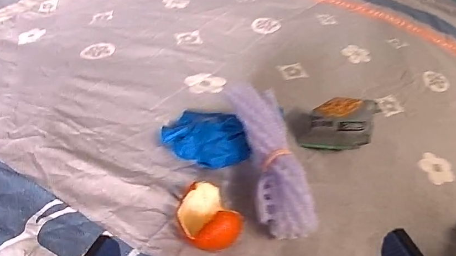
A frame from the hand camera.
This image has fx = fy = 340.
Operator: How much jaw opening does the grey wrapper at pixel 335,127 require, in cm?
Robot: about 6.8cm
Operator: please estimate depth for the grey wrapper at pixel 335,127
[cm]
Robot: about 31.6cm
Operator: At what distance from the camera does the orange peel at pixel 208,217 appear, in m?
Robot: about 0.228m
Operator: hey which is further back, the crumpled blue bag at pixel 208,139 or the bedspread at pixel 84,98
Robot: the bedspread
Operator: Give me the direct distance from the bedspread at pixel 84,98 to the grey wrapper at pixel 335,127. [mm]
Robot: about 262mm
